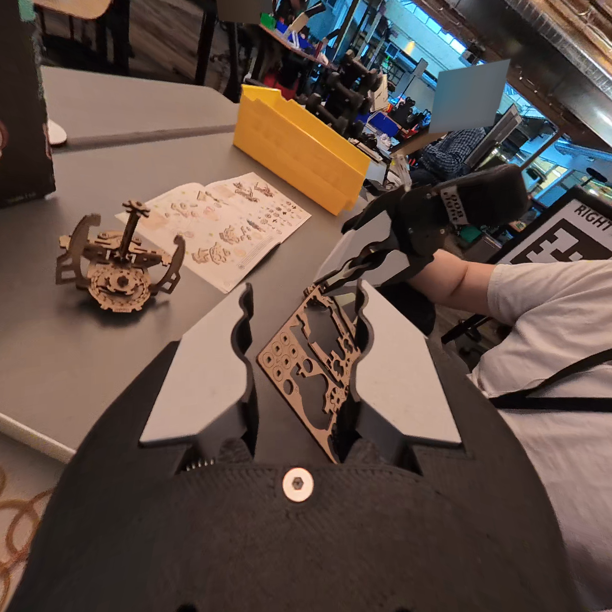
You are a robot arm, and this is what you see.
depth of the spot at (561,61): 4294 millimetres
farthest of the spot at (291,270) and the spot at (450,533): the spot at (291,270)
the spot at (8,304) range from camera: 177 millimetres
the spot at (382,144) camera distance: 1780 millimetres
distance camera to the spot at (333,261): 249 millimetres
